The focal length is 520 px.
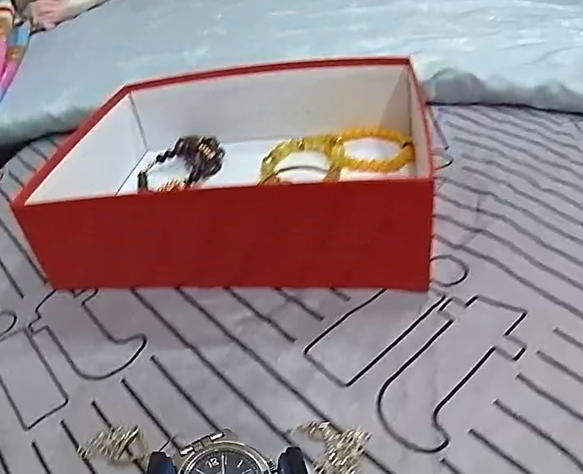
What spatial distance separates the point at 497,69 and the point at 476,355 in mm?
303

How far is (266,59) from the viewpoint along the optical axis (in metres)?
0.487

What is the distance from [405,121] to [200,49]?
264 mm

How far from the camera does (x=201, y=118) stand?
16.54 inches

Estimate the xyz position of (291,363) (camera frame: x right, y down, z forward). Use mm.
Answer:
(1, 59, 238)

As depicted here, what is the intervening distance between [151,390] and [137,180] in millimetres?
199

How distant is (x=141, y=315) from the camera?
27.7 cm

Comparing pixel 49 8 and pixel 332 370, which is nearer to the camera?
pixel 332 370

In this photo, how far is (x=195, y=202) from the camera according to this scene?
0.249 meters

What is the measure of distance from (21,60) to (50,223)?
1.906 ft

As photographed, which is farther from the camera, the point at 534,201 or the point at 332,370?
the point at 534,201

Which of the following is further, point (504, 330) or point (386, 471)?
point (504, 330)

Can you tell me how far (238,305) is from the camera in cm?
27.2

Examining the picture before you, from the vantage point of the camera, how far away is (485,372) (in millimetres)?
220

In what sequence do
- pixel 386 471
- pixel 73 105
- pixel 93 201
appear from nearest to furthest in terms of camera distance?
pixel 386 471 → pixel 93 201 → pixel 73 105

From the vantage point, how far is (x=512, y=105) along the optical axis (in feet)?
1.405

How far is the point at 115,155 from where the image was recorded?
1.293 ft

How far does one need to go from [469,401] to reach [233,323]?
12.3 centimetres

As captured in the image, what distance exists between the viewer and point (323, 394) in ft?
0.731

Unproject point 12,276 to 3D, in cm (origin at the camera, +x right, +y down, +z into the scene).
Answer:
(-19.3, 2.1, 32.7)

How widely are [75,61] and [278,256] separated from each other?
0.501 m

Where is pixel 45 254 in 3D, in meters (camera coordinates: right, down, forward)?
(-0.145, 0.006, 0.288)

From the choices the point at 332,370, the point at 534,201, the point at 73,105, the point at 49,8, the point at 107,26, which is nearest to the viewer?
the point at 332,370
